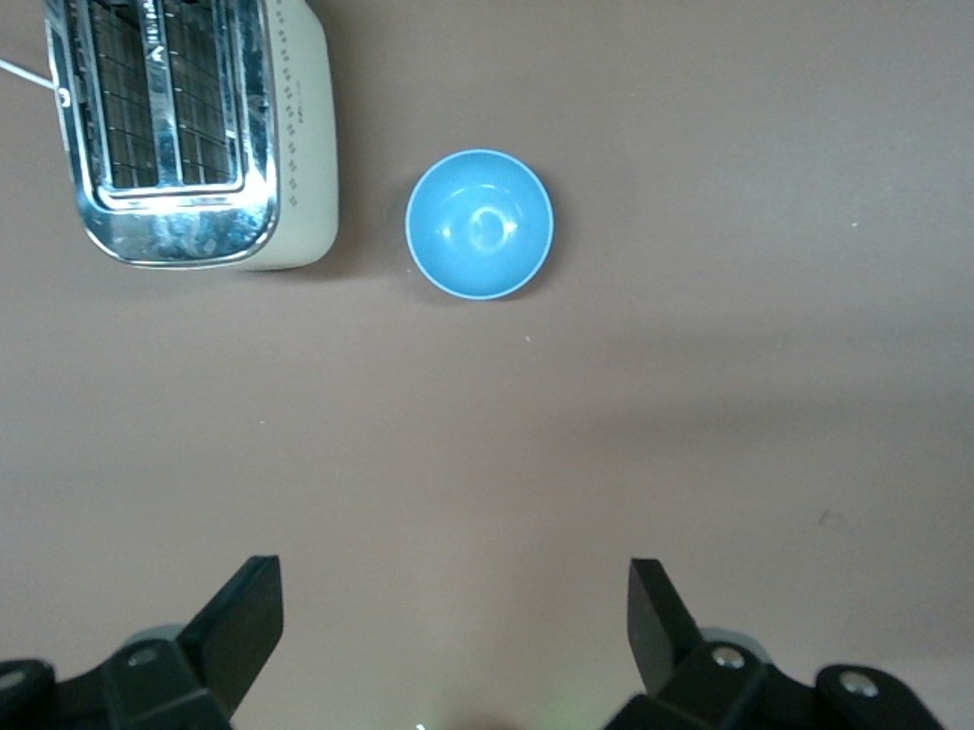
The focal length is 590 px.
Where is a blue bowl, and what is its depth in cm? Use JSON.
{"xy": [478, 213], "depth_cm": 58.5}
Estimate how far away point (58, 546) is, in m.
0.665
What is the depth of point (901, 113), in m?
0.566
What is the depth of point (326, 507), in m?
0.649
